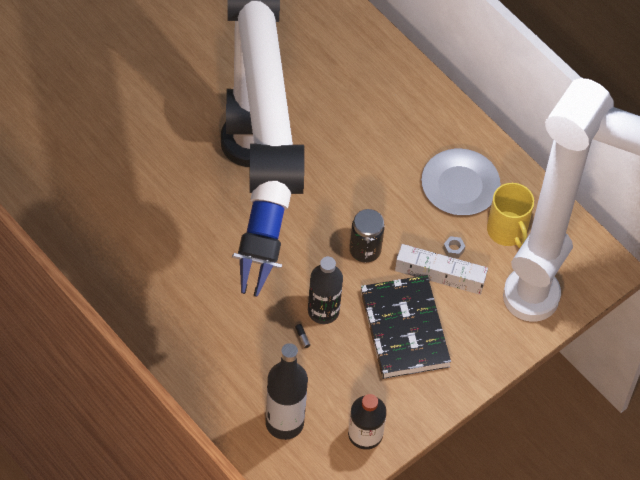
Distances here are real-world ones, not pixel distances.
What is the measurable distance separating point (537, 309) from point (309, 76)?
74.1 centimetres

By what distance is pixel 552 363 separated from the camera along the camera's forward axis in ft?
16.73

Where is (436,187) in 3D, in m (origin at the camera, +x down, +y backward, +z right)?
(-0.110, -4.490, 0.243)

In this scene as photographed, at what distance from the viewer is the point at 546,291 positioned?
169.15 inches

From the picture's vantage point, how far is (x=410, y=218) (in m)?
4.46

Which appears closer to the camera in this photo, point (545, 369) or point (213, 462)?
point (213, 462)

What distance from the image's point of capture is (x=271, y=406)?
13.416ft

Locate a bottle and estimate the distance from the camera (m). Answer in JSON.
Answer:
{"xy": [367, 422], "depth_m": 4.093}

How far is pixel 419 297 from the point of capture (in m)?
4.33

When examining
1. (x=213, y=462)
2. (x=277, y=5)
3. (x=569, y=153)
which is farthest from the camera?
(x=277, y=5)

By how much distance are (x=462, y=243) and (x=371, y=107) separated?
0.39 metres

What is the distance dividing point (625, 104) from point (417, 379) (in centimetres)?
149.6

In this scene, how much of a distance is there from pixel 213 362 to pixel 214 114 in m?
0.59

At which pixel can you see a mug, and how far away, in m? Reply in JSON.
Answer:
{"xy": [510, 214], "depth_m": 4.467}

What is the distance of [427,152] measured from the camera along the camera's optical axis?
454.1cm

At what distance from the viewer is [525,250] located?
418.5 centimetres

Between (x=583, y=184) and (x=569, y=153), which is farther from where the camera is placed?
(x=583, y=184)

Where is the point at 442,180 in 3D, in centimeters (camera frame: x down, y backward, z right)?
(-12.5, -450.2, 25.7)

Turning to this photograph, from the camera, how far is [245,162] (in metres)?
4.48
